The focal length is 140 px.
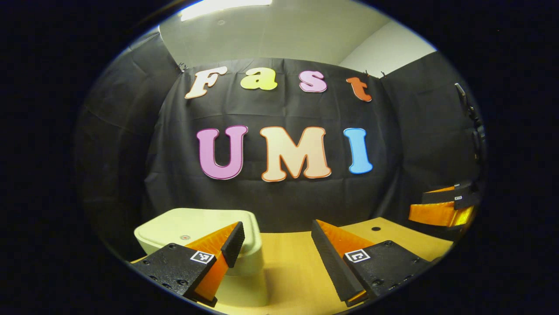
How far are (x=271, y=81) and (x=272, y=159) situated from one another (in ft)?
1.770

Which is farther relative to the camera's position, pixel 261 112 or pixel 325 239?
pixel 261 112

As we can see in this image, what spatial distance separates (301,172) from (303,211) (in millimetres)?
229

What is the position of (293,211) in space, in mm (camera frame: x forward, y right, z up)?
(650, 74, -288)

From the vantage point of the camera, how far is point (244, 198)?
643mm

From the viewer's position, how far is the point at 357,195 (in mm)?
662

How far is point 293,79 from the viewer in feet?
2.420

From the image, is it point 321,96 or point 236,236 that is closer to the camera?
point 236,236

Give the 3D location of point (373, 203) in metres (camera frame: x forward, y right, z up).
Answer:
(0.645, 0.556, -0.287)

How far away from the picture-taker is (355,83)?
29.57 inches

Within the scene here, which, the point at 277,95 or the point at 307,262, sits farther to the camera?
the point at 277,95

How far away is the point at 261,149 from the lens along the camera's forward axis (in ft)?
2.165

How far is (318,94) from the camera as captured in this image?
72.6cm

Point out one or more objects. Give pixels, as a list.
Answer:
- pale cream garbage bin (205, 227)

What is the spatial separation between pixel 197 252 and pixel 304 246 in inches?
21.38

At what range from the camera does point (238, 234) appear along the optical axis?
0.391 ft

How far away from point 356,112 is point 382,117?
235mm

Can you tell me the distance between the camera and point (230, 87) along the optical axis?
2.265 feet
